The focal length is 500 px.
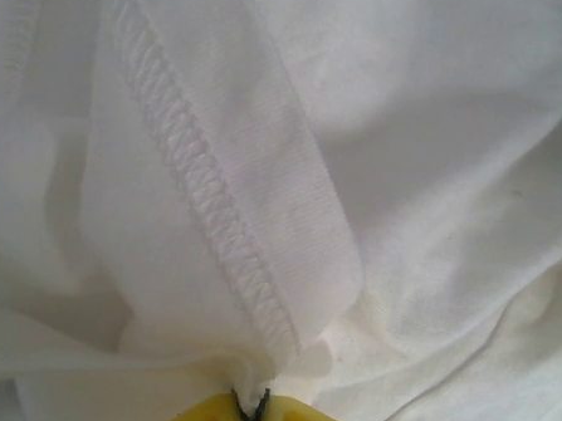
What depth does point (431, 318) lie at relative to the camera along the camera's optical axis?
0.109 meters

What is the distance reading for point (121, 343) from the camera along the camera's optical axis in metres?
0.104

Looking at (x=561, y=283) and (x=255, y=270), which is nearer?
(x=255, y=270)

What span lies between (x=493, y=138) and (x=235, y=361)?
7.3cm

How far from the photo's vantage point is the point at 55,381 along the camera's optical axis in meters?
0.099

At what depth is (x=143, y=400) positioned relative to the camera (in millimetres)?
105

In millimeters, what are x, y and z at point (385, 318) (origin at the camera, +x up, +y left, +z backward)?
(-23, -22, -106)

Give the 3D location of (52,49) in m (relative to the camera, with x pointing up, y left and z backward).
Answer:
(0.030, 0.043, -0.091)

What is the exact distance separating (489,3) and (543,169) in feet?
0.140

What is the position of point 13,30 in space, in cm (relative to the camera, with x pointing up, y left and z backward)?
(3.3, 4.9, -8.9)

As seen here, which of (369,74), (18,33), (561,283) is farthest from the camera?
(561,283)

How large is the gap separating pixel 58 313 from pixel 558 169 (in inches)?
4.99

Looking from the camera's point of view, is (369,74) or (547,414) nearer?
(369,74)

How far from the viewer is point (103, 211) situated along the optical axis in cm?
9.6

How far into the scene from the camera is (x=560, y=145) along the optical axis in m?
0.136

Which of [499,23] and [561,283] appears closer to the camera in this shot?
[499,23]

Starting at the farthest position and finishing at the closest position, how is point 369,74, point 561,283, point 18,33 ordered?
point 561,283, point 369,74, point 18,33

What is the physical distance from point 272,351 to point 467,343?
58mm

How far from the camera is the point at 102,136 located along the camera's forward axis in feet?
0.308

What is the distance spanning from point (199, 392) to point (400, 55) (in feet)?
0.293

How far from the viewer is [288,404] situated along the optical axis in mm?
86

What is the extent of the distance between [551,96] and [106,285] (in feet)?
0.363

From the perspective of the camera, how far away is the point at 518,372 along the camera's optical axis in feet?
0.427
